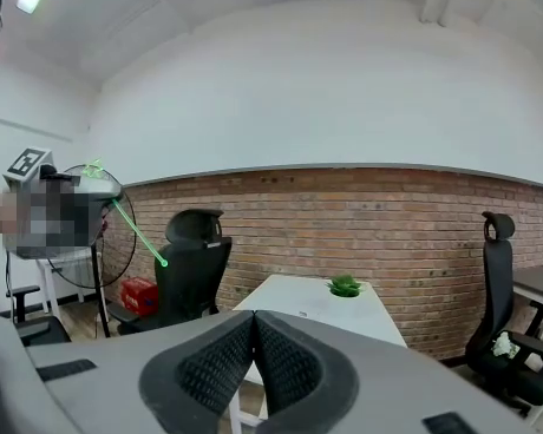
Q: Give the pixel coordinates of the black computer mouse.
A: I can't find the black computer mouse in this picture.
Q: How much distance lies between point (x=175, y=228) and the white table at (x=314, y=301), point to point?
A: 70.1 cm
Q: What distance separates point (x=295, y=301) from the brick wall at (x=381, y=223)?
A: 71.5 cm
